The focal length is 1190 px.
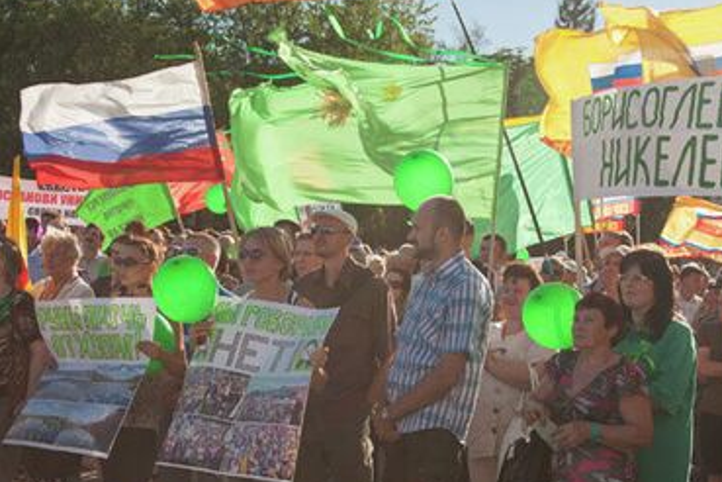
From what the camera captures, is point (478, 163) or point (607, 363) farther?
point (478, 163)

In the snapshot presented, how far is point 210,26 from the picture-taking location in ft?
130

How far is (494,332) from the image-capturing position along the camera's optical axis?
7.27 m

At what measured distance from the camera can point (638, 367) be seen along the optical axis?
5045mm

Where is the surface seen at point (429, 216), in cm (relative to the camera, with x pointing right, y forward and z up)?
(31, 547, 11)

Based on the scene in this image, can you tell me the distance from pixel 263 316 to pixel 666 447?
194cm

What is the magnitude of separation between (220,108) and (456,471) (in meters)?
33.3

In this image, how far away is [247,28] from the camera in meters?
39.3

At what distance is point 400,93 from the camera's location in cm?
869

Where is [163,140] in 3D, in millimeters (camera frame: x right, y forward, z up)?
(-1429, 8666, 729)

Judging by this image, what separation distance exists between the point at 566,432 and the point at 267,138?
5.09 meters

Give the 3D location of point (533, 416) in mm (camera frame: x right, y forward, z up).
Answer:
(767, 5295, -779)

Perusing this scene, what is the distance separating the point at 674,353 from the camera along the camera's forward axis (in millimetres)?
5270

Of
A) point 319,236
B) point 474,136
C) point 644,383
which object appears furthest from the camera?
point 474,136

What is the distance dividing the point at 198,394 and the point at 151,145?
11.0 ft

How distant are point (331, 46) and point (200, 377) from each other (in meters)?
32.6

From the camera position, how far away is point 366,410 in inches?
249

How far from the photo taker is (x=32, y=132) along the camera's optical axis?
934cm

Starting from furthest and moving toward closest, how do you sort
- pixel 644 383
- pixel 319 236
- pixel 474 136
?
pixel 474 136, pixel 319 236, pixel 644 383

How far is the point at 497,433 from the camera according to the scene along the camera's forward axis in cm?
695

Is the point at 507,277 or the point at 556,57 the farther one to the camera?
the point at 556,57

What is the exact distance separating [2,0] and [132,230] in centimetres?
3443

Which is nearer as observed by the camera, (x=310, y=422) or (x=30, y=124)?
(x=310, y=422)
